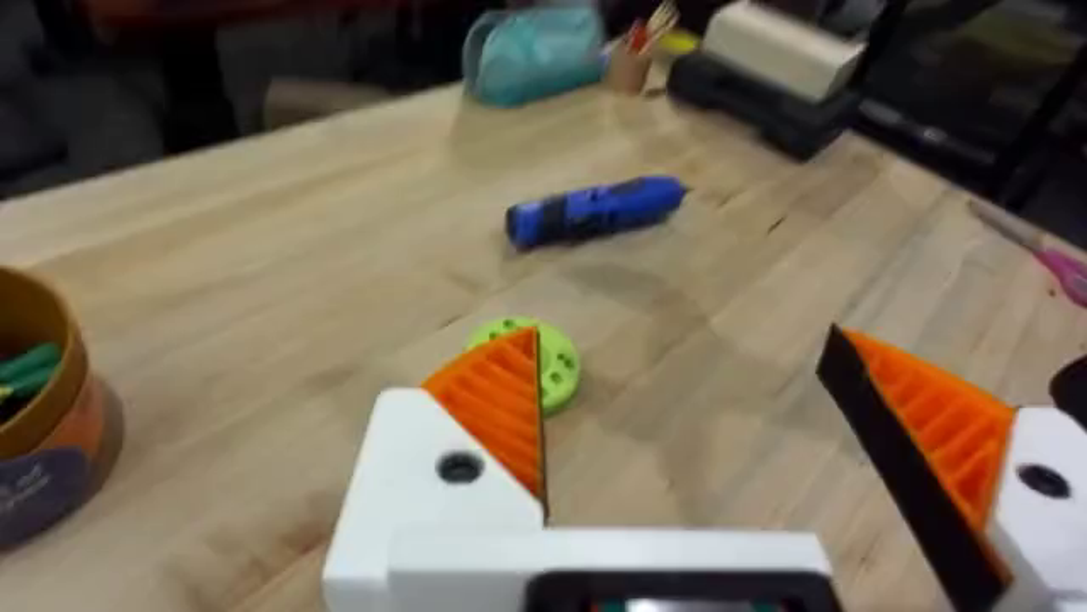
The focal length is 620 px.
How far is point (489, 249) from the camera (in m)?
0.587
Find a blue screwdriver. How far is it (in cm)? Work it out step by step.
Pixel: (574, 215)
Endpoints: (592, 187), (601, 233)
Span in pixels = √((601 − 592)² + (233 − 187)²) = 47 px
Actual span ≈ 4.7 cm
Distance from the camera = focal length × actual span ÷ span in pixels = 620 × 4.7 ÷ 47 = 62.0 cm
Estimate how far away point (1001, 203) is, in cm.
163.6
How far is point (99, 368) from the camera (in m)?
0.421
